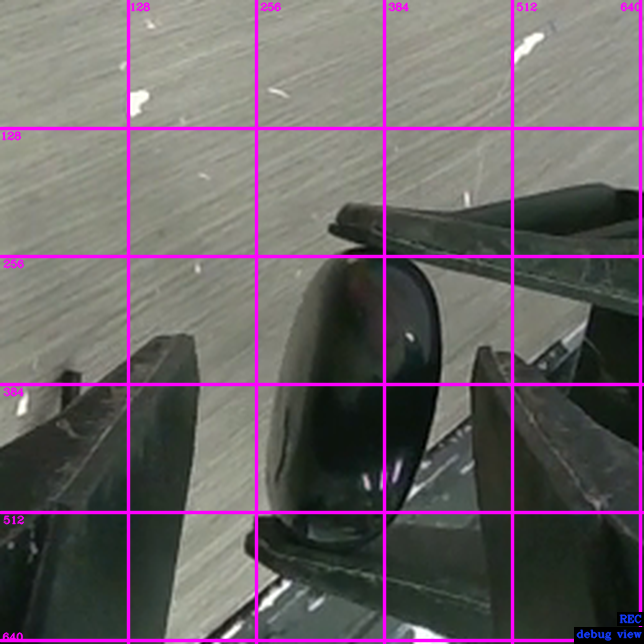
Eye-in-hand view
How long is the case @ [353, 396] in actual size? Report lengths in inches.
1.8 inches

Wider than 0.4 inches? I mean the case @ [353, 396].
Yes

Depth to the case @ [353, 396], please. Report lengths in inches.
5.7 inches

